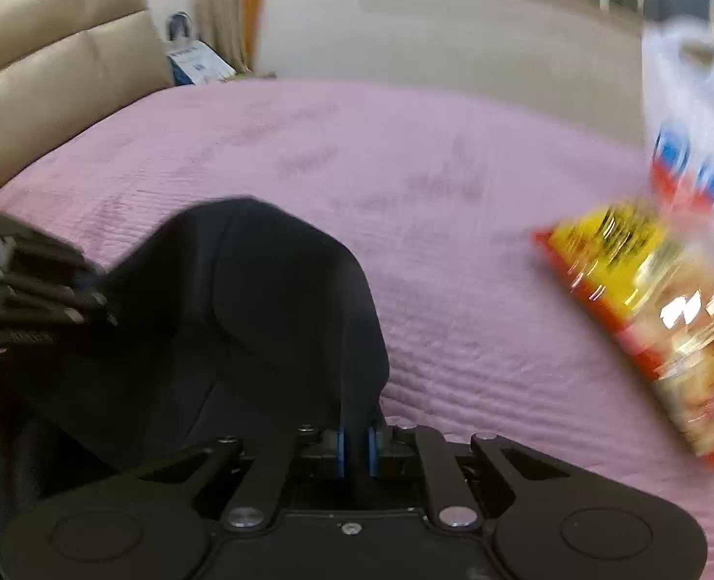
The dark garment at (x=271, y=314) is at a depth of 15.9 cm.
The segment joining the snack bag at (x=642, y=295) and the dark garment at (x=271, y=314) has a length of 25.3 cm.
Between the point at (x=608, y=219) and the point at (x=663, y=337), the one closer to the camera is the point at (x=663, y=337).
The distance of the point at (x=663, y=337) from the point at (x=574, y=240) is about 10.3 cm.
